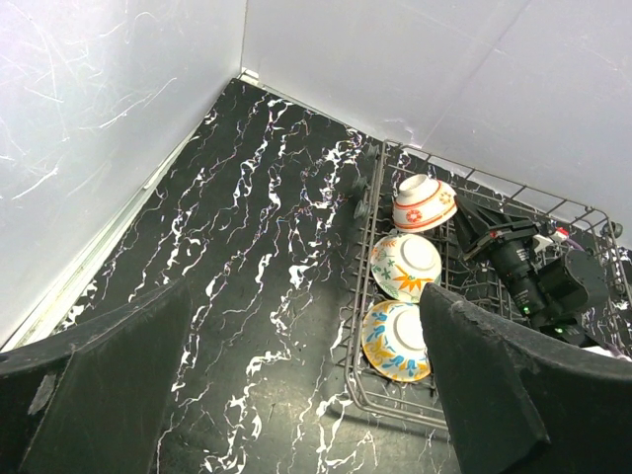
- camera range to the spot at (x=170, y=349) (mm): 126
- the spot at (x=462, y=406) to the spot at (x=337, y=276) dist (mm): 506
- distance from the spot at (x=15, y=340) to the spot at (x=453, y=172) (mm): 775
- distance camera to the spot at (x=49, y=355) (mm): 75
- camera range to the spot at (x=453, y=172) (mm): 788
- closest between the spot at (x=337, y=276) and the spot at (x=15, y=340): spot at (x=15, y=340)
